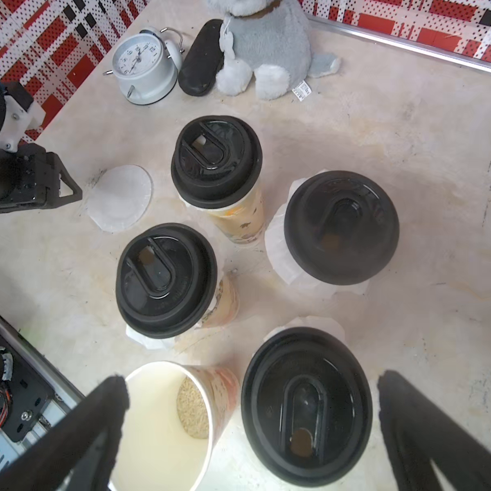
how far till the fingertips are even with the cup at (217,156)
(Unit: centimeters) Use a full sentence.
The forward distance from the fingertips along the gripper's pointing direction to the cup at (217,156) is 19.5 cm.
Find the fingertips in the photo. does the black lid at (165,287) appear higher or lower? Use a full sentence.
The black lid at (165,287) is higher in the photo.
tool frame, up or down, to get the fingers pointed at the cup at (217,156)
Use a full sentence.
In the gripper's own frame, pointing straight at the cup at (217,156) requires the gripper to move up.
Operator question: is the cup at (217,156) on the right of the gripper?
No.
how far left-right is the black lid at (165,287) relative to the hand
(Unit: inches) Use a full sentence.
To line the gripper up with the black lid at (165,287), it needs to move 2.6 in to the left.
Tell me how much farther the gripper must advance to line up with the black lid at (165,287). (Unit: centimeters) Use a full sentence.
Measured along the approach axis, the fingertips are short of the black lid at (165,287) by 11.6 cm.
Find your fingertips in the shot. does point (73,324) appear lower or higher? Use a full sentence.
Point (73,324) is higher in the shot.
